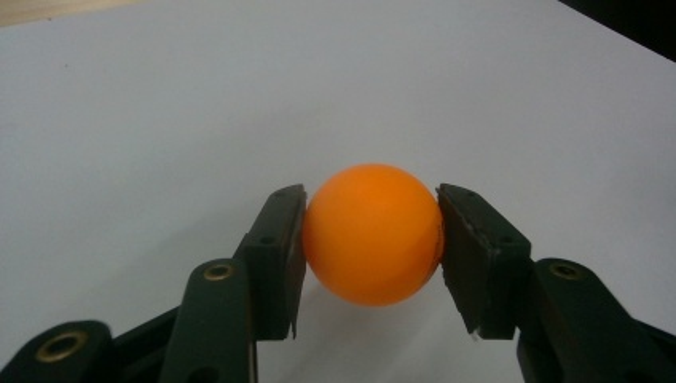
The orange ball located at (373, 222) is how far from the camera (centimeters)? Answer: 7.2 cm
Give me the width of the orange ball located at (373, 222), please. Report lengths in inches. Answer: 1.3 in
